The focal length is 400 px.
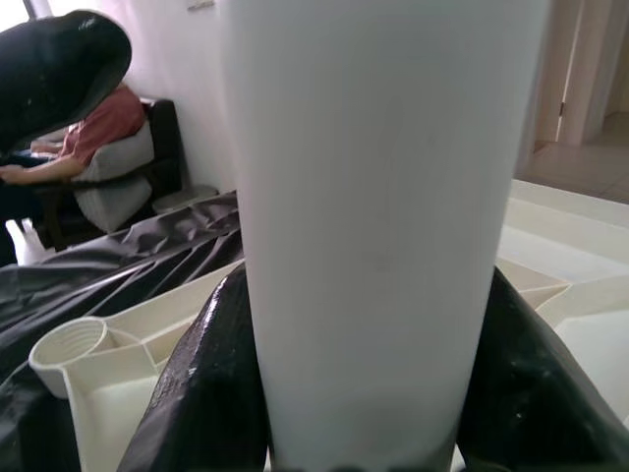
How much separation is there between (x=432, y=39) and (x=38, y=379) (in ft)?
1.310

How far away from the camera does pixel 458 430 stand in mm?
63

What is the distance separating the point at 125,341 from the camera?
0.301 m

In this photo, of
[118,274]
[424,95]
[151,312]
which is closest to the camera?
[424,95]

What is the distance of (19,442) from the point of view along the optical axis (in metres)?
0.275

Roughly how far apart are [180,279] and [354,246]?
397 millimetres

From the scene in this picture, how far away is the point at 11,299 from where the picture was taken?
17.70 inches

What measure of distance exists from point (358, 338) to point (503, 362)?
0.022 metres

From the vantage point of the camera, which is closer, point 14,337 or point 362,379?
point 362,379

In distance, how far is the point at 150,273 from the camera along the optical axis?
43.8 cm

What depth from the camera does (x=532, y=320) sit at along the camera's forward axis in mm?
61

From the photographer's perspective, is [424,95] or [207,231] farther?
[207,231]

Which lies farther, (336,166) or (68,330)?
(68,330)

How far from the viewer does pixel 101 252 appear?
52.4 centimetres

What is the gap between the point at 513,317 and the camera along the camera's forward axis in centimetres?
6.1

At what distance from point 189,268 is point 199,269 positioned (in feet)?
0.044

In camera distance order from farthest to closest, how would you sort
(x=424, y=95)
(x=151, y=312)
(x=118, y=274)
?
(x=118, y=274)
(x=151, y=312)
(x=424, y=95)

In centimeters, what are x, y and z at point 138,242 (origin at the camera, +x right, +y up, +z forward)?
(-23.4, -1.4, 52.4)

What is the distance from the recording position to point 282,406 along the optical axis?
2.36 inches

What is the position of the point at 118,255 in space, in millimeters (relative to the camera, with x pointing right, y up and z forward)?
(-253, -30, 509)

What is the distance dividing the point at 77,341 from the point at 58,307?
0.131 metres

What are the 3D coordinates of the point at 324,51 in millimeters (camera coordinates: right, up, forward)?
(1, 22, 47)
